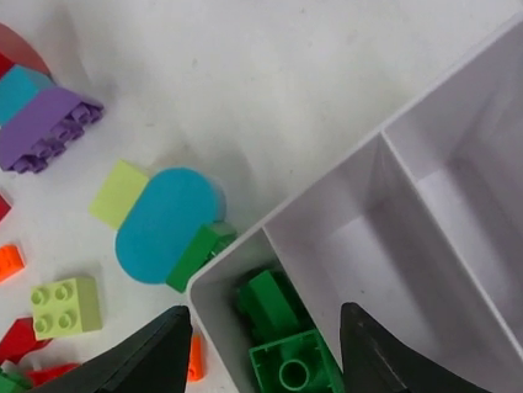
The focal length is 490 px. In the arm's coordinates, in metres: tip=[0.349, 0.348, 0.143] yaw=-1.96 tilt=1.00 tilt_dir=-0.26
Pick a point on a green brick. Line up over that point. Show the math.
Green brick: at (297, 371)
Spot straight below the gripper: (308, 312)
Offset right in the image ≈ -0.001 m
Offset up in the image ≈ -0.025 m
Image right, in the arm's axes = (cos(yaw), sin(yaw)) = (cos(-1.96), sin(-1.96)) = (-0.379, -0.925)
Image up, in the arm's axes = (-sin(yaw), cos(yaw)) = (0.925, -0.379)
Move = offset right × image right + offset up × image up = -0.001 × (-0.379, -0.925) + (-0.025) × (0.925, -0.379) = (-0.023, 0.010) m
Goal = tip + move = (0.349, 0.348) + (-0.023, 0.010) = (0.326, 0.358) m
Length of the move = √((-0.023)² + 0.010²) = 0.025 m
Already lined up (within 0.02 m)? 0.025 ≥ 0.02, so no
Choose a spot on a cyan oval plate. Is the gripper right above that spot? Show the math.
Cyan oval plate: at (179, 200)
Spot straight below the gripper: (308, 312)
Offset right in the image ≈ -0.062 m
Offset up in the image ≈ 0.056 m
Image right, in the arm's axes = (cos(yaw), sin(yaw)) = (cos(-1.96), sin(-1.96)) = (-0.379, -0.925)
Image up, in the arm's axes = (-sin(yaw), cos(yaw)) = (0.925, -0.379)
Move = offset right × image right + offset up × image up = -0.062 × (-0.379, -0.925) + 0.056 × (0.925, -0.379) = (0.075, 0.036) m
Goal = tip + move = (0.349, 0.348) + (0.075, 0.036) = (0.424, 0.384) m
Length of the move = √(0.075² + 0.036²) = 0.083 m
Lined up (within 0.02 m)? 0.083 ≥ 0.02, so no
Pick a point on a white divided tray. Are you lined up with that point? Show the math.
White divided tray: at (496, 224)
Spot straight below the gripper: (308, 312)
Offset right in the image ≈ 0.091 m
Offset up in the image ≈ 0.041 m
Image right, in the arm's axes = (cos(yaw), sin(yaw)) = (cos(-1.96), sin(-1.96)) = (-0.379, -0.925)
Image up, in the arm's axes = (-sin(yaw), cos(yaw)) = (0.925, -0.379)
Move = offset right × image right + offset up × image up = 0.091 × (-0.379, -0.925) + 0.041 × (0.925, -0.379) = (0.003, -0.100) m
Goal = tip + move = (0.349, 0.348) + (0.003, -0.100) = (0.352, 0.248) m
Length of the move = √(0.003² + (-0.100)²) = 0.100 m
Lined up (within 0.02 m)? 0.100 ≥ 0.02, so no
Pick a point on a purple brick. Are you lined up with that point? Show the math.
Purple brick: at (37, 134)
Spot straight below the gripper: (308, 312)
Offset right in the image ≈ -0.152 m
Offset up in the image ≈ 0.101 m
Image right, in the arm's axes = (cos(yaw), sin(yaw)) = (cos(-1.96), sin(-1.96)) = (-0.379, -0.925)
Image up, in the arm's axes = (-sin(yaw), cos(yaw)) = (0.925, -0.379)
Move = offset right × image right + offset up × image up = -0.152 × (-0.379, -0.925) + 0.101 × (0.925, -0.379) = (0.151, 0.102) m
Goal = tip + move = (0.349, 0.348) + (0.151, 0.102) = (0.500, 0.450) m
Length of the move = √(0.151² + 0.102²) = 0.182 m
Lined up (within 0.02 m)? 0.182 ≥ 0.02, so no
